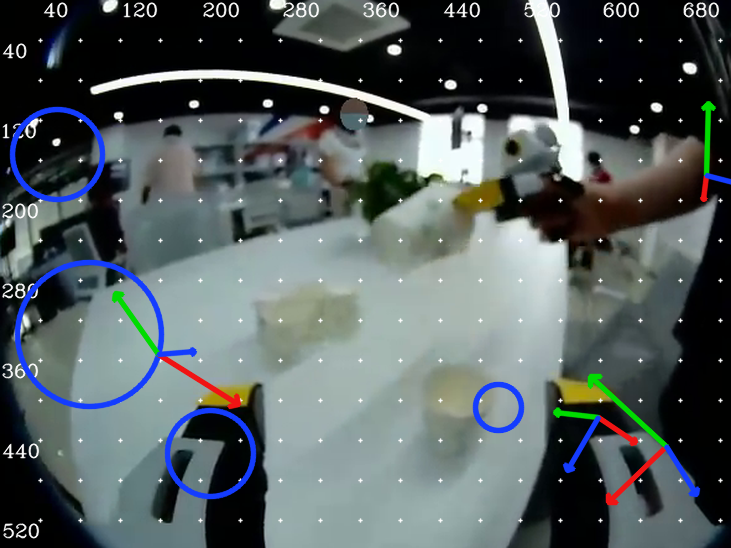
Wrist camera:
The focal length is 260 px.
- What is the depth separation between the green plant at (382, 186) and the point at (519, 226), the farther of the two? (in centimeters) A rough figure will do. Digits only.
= 63
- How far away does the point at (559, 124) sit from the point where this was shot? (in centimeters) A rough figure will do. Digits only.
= 327
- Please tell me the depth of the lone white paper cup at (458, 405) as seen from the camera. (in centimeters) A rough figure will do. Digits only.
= 20
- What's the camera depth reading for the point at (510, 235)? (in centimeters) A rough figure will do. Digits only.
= 118
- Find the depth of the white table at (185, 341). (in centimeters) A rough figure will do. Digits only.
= 42
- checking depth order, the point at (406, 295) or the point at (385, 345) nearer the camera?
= point at (385, 345)
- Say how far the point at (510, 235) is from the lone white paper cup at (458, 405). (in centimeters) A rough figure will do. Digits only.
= 122
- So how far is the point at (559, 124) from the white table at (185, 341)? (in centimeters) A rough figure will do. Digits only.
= 560
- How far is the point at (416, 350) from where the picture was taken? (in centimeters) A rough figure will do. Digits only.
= 41
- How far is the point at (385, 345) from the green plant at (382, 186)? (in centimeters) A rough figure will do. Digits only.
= 53
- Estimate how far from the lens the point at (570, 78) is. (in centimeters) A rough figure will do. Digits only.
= 226
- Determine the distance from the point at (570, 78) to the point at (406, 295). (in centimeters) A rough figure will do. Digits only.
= 464
